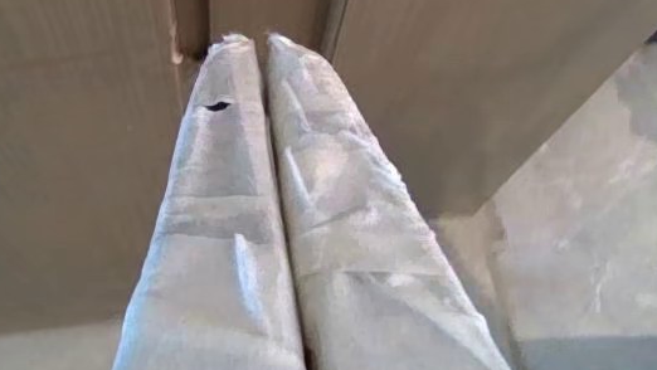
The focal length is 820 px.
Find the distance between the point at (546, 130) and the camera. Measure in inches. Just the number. 23.6
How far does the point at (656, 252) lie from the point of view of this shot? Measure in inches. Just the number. 31.8
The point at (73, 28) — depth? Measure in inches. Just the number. 10.0
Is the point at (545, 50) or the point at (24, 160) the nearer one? point at (24, 160)
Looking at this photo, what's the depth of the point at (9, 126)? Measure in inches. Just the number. 12.2
